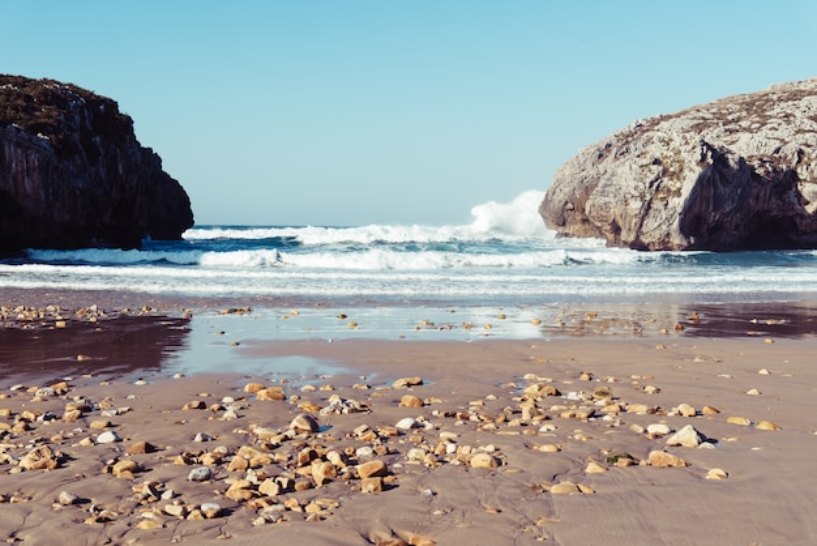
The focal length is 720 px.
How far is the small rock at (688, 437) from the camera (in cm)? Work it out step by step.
Opposite edges: (668, 438), (706, 440)
Actual size ≈ 22.1 cm
Size in pixels = sqrt((706 - 668)^2 + (440 - 438)^2) = 38 px
Depth = focal length * actual size / size in pixels = 720 * 22.1 / 38 = 418.7 cm
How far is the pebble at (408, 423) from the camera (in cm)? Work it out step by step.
Opposite edges: (395, 427), (418, 421)
Actual size ≈ 15.3 cm
Size in pixels = sqrt((418 - 395)^2 + (427 - 421)^2) = 24 px
Depth = focal length * actual size / size in pixels = 720 * 15.3 / 24 = 459.0 cm
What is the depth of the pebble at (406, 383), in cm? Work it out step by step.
Opposite edges: (392, 384), (423, 381)
Actual size ≈ 27.2 cm
Size in pixels = sqrt((423 - 392)^2 + (384 - 381)^2) = 31 px
Depth = focal length * actual size / size in pixels = 720 * 27.2 / 31 = 631.7 cm
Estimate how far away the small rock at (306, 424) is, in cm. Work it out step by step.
Opposite edges: (290, 424), (319, 425)
Actual size ≈ 18.5 cm
Size in pixels = sqrt((319 - 290)^2 + (425 - 424)^2) = 29 px
Depth = focal length * actual size / size in pixels = 720 * 18.5 / 29 = 459.3 cm
